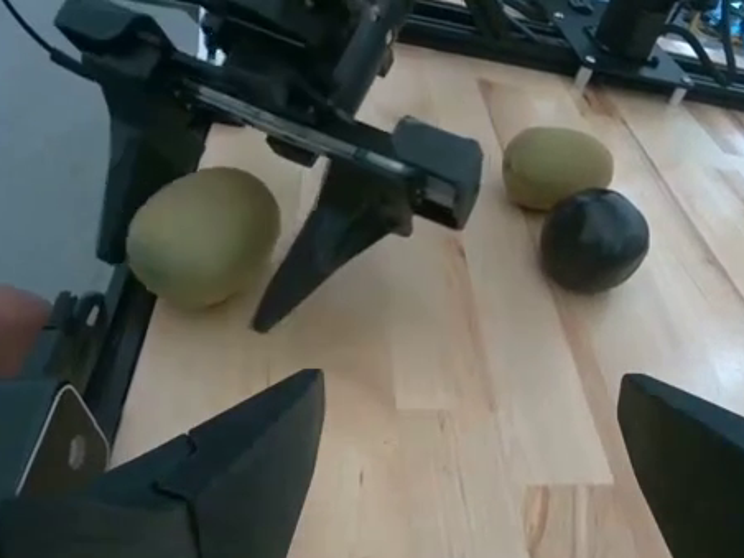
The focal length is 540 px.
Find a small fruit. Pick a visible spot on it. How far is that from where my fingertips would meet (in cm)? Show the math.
Where the fingertips would meet: at (484, 391), depth ~ 10.9 cm
Small fruit: at (203, 227), depth ~ 20.7 cm
Forward = object depth - fingertip depth = 20.7 - 10.9 = 9.8 cm
Right of the fingertips ~ -10.0 cm
Down from the fingertips ~ -4.7 cm
Straight-line distance = sqrt(forward**2 + right**2 + down**2) = sqrt(9.8**2 + (-10.0)**2 + (-4.7)**2) = 14.8 cm
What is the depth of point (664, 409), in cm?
8.8
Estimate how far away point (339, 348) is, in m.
0.240
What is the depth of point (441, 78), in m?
0.454
